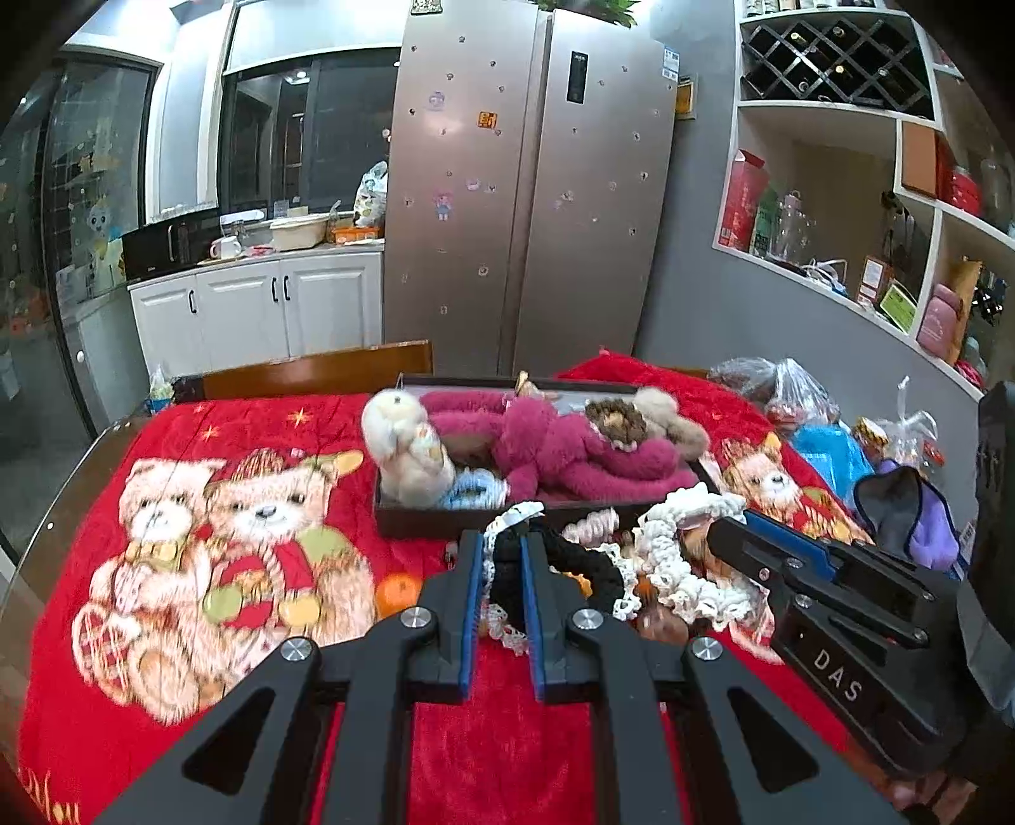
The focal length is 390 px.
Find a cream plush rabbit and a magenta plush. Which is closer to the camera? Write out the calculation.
Cream plush rabbit: pixel (406, 444), depth ≈ 28.7 cm
Magenta plush: pixel (558, 444), depth ≈ 34.1 cm
Comparison: 28.7 < 34.1
Closer: cream plush rabbit
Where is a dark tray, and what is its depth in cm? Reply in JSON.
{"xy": [406, 518], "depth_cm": 29.2}
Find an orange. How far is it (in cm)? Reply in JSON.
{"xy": [396, 593], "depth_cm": 23.7}
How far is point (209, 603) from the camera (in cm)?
21.9
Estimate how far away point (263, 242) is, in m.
1.404
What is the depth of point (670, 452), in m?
0.348
